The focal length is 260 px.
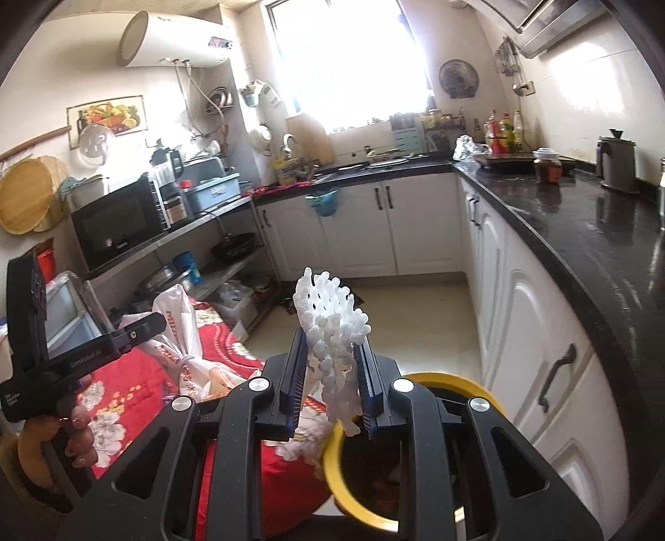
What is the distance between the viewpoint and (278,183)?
201.3cm

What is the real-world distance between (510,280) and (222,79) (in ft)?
7.335

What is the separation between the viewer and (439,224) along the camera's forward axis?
1303 mm

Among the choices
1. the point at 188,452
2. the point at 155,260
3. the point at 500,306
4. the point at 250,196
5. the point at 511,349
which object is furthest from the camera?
the point at 250,196

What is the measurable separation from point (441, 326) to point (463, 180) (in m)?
0.720

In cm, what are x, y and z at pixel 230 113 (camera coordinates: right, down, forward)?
(-78.4, -125.2, 160.4)

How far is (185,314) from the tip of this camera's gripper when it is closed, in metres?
0.155

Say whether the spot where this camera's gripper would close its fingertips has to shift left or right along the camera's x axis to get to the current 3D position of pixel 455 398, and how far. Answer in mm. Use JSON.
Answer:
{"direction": "right", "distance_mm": 208}

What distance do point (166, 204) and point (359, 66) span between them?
1694 mm

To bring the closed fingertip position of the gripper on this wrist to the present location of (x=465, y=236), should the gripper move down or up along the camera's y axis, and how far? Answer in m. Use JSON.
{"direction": "up", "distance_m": 0.227}

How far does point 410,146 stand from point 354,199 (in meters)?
0.655

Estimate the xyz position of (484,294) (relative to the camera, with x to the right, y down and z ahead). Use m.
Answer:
(0.568, 0.075, 0.815)

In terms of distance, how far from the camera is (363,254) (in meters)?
1.565

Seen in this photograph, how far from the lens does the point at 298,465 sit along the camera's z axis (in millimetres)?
262

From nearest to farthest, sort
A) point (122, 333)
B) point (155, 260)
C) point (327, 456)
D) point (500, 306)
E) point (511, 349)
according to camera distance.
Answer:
1. point (122, 333)
2. point (327, 456)
3. point (511, 349)
4. point (500, 306)
5. point (155, 260)

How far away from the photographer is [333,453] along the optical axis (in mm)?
298

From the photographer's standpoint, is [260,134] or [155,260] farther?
[260,134]

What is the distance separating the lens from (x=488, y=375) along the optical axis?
2.123ft

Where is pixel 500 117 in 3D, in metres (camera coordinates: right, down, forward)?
(0.995, -0.912, 1.032)

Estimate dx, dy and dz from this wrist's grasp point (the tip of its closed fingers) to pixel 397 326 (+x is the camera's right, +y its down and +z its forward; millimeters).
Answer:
(354, 243, 1162)

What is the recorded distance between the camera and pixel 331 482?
0.253 m

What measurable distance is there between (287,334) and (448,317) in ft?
2.975

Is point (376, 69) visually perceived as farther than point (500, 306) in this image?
Yes

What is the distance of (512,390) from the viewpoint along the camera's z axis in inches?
15.85

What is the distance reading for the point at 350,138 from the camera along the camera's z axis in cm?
175.2

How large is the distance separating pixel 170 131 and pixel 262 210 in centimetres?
92.6

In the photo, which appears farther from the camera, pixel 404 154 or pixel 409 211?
pixel 404 154
